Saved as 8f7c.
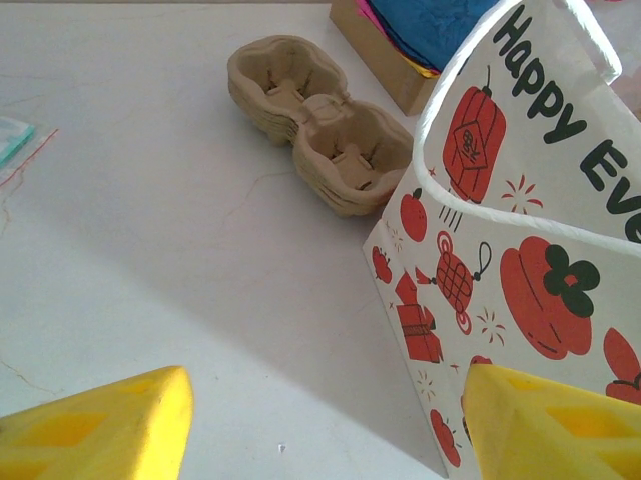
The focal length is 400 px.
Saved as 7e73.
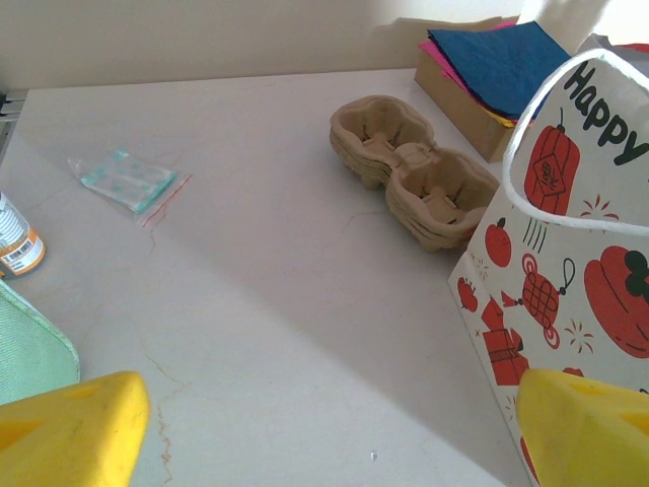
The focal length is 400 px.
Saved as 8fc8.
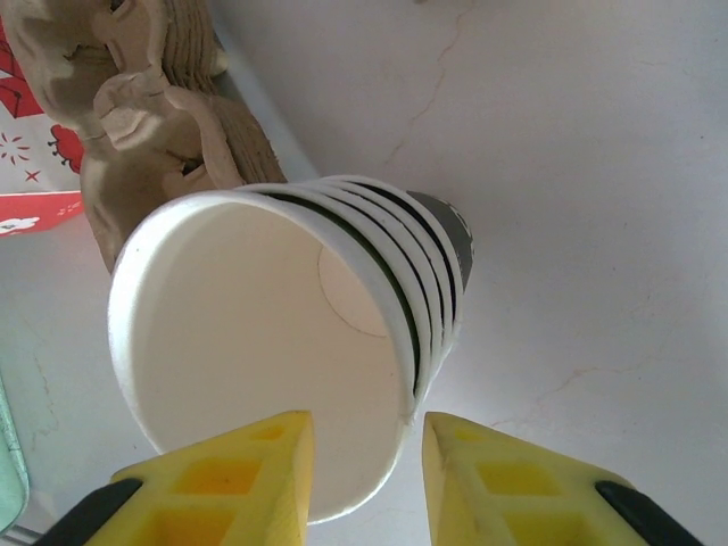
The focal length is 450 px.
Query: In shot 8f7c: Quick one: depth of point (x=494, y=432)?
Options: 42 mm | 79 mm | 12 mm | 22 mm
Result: 79 mm
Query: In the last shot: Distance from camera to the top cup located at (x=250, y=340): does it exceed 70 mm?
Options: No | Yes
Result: Yes
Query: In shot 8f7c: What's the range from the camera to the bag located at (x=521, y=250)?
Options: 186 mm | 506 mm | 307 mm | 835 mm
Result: 186 mm
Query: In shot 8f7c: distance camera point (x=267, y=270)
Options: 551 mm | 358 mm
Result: 358 mm
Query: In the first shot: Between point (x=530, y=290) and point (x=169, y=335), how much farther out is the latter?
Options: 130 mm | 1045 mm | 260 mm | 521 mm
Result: 130 mm
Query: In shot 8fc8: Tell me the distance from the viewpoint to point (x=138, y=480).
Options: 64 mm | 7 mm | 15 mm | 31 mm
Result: 64 mm
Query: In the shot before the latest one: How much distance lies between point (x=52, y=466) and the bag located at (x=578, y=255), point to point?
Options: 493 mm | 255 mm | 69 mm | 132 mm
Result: 255 mm
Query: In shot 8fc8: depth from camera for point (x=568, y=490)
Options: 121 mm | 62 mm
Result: 62 mm
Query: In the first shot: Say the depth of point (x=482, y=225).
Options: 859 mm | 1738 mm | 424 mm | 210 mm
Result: 210 mm
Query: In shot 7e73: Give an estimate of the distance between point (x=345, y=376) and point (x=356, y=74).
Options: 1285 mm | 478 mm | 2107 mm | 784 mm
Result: 478 mm
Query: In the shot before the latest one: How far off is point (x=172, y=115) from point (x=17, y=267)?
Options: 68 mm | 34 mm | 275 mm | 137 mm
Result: 275 mm
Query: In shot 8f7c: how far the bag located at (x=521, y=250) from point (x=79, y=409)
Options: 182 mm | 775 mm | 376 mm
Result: 182 mm
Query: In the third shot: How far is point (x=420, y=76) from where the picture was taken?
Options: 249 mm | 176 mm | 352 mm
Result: 249 mm
